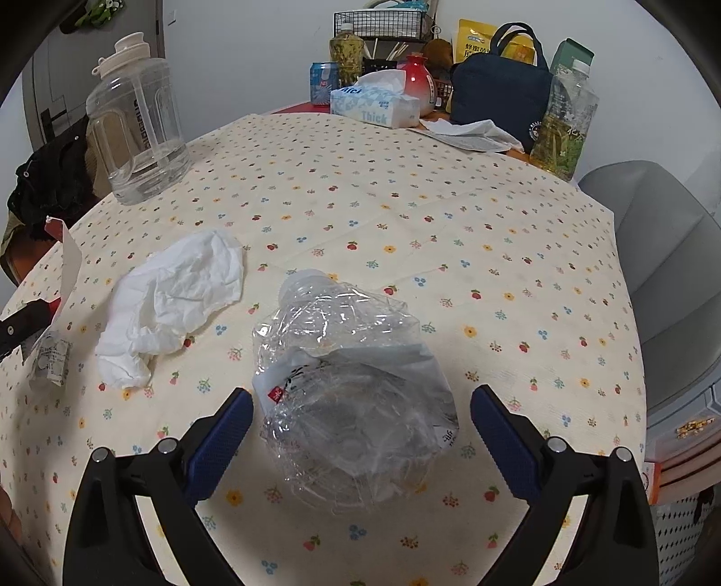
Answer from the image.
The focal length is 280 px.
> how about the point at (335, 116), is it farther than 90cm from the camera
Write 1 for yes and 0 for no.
0
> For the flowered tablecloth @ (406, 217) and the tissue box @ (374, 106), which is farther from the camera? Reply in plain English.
The tissue box is deeper.
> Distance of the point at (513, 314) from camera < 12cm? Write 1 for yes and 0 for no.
0
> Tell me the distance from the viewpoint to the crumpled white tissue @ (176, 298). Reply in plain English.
About 12.8cm.
